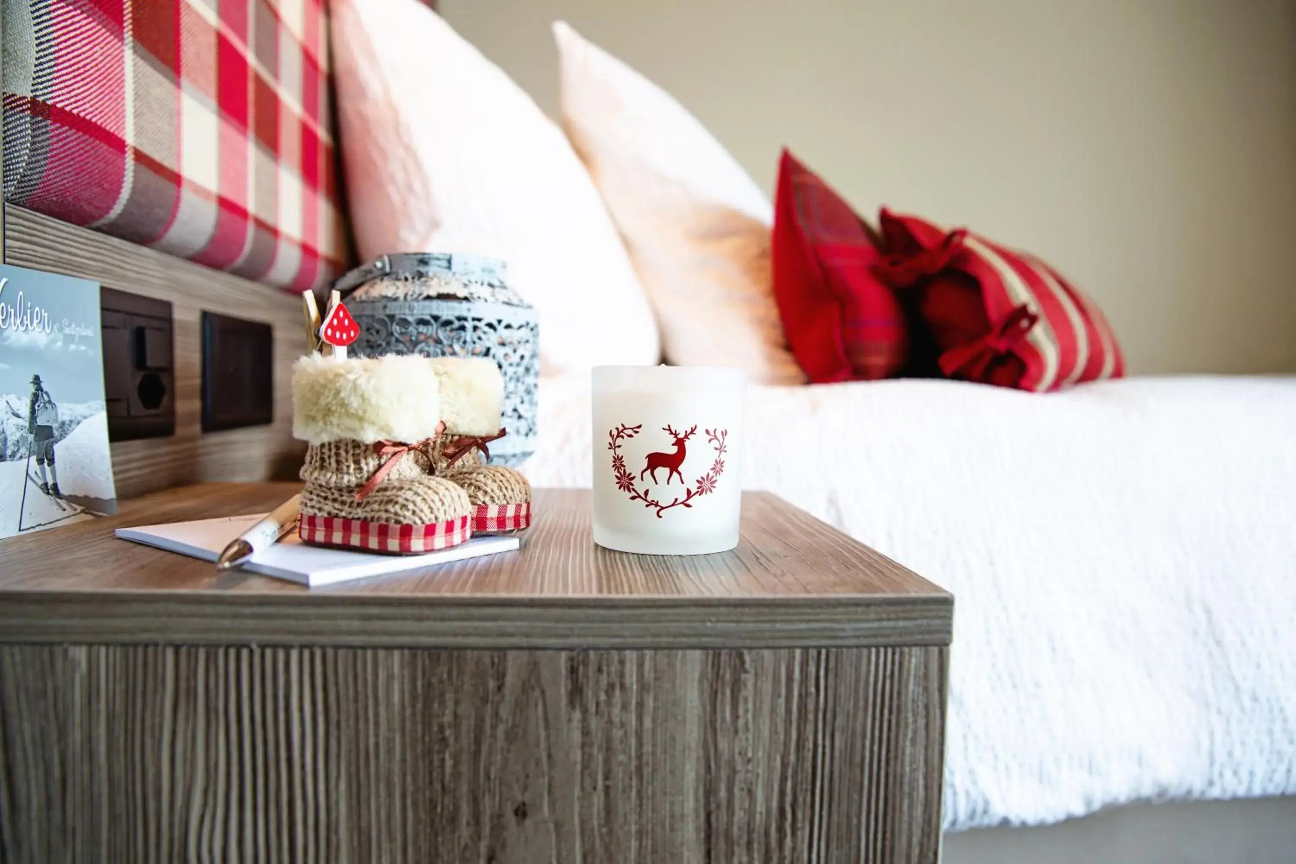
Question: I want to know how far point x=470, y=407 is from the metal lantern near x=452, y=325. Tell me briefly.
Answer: Close to 11.9 cm.

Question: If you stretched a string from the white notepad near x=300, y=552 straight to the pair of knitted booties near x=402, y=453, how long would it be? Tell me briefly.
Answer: They're about 6.7 cm apart.

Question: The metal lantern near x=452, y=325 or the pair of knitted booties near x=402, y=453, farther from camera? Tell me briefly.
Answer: I'd go with the metal lantern.

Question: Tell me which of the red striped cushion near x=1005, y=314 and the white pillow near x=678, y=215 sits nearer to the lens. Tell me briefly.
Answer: Pretty sure it's the red striped cushion.

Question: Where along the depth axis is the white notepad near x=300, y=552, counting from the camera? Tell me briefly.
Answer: Approximately 44.1 cm.

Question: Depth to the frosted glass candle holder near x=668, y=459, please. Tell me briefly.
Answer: I'd estimate 47.3 cm.

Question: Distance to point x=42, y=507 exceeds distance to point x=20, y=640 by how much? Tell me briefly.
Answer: My estimate is 12.4 cm.

